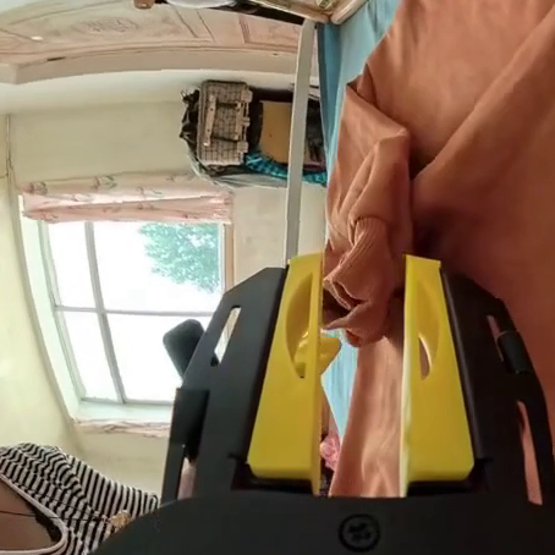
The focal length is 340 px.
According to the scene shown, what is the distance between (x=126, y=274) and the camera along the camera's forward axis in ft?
11.88

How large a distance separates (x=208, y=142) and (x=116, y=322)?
2.65m

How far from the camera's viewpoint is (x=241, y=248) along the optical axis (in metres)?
3.27

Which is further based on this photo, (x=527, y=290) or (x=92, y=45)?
(x=92, y=45)

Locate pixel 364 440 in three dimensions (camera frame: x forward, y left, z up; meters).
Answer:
(0.488, -0.126, -0.256)

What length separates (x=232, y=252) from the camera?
3291 mm

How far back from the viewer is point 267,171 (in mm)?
2336

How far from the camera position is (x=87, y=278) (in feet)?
12.13

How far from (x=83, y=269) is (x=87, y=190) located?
1.02 metres

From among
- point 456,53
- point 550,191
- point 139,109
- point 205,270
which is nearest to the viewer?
point 550,191

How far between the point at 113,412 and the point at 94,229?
89.77 inches

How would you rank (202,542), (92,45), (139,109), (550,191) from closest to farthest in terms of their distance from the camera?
(202,542) < (550,191) < (92,45) < (139,109)

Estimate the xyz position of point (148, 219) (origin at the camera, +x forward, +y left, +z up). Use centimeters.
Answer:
(310.2, 120.5, 51.7)

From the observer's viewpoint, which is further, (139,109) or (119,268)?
(119,268)

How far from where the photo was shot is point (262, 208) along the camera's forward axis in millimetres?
3121

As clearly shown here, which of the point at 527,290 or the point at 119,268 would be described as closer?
the point at 527,290

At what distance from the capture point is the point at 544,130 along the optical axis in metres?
0.14

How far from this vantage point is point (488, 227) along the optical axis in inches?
7.57

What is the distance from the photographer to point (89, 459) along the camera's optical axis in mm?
3965

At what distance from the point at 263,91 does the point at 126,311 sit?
281.0 centimetres

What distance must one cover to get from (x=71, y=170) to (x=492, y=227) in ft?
12.08

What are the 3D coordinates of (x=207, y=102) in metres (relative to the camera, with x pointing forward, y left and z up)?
(2.007, 0.483, 1.078)

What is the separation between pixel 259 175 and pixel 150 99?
1.32 m
